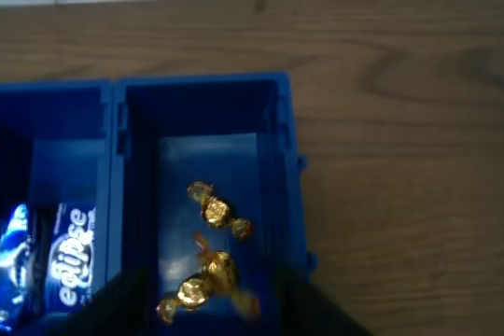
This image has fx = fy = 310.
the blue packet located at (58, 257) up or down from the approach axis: down
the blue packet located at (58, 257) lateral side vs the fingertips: left
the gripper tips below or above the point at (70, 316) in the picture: above
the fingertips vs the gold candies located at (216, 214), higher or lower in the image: lower
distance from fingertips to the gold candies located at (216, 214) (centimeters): 12.1
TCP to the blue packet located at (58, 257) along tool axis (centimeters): 7.2
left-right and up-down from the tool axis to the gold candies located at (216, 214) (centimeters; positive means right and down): -0.1, 5.8
